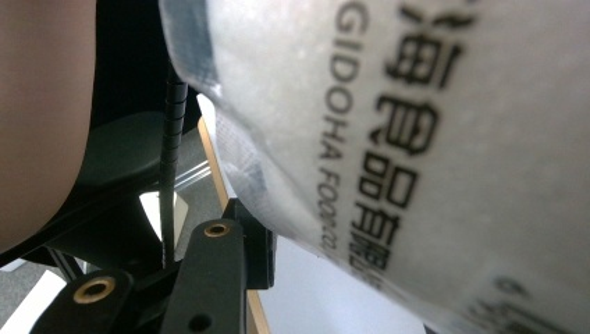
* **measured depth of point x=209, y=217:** 1.13 meters
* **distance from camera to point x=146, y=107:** 0.30 meters
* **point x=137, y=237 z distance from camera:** 0.31 meters
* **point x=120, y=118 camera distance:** 0.28 meters
